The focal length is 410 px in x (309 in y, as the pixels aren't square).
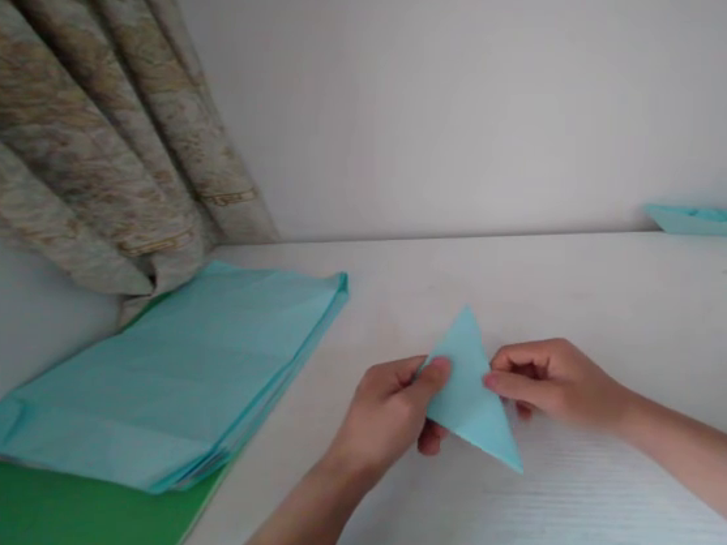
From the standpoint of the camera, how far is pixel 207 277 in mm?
613

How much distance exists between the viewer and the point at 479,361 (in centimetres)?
32.8

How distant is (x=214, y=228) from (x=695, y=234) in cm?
71.9

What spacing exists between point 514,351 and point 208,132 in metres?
0.46

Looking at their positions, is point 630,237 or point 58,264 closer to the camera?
point 58,264

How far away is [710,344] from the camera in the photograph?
1.152ft

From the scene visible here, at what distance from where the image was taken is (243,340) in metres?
0.50

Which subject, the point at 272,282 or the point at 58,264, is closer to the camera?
the point at 58,264

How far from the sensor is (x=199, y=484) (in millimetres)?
386

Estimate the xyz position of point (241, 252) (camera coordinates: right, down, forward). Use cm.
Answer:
(-17.7, -4.7, 68.8)

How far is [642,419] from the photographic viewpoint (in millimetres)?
261

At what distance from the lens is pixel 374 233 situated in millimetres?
642

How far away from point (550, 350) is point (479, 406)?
7.5cm

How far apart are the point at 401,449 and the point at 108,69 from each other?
0.44 metres

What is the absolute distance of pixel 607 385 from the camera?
0.28 meters

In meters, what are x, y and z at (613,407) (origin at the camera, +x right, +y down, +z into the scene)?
(0.171, 0.124, 0.270)

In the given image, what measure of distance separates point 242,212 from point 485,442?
0.49 meters

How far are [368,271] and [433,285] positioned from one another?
0.328 feet

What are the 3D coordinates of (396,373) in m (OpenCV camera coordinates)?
(0.028, 0.098, 0.329)

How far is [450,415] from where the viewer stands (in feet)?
1.04
